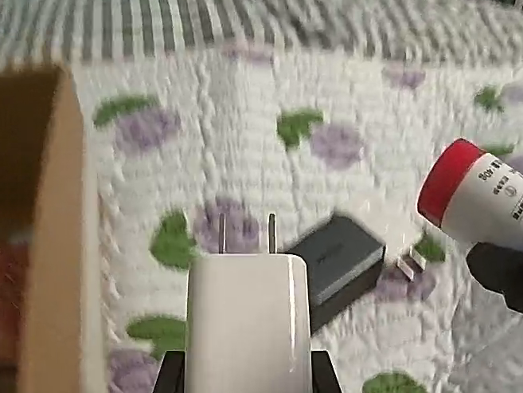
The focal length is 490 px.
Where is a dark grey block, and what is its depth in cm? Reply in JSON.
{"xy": [334, 258], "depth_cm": 27.4}
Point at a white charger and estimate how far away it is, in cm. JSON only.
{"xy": [249, 366], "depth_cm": 9.3}
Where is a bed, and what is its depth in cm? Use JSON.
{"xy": [461, 333], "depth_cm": 27.0}
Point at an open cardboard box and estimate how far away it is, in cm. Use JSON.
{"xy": [56, 254], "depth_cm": 17.6}
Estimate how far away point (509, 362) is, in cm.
23.9
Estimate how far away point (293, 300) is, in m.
0.10
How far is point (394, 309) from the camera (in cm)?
28.6
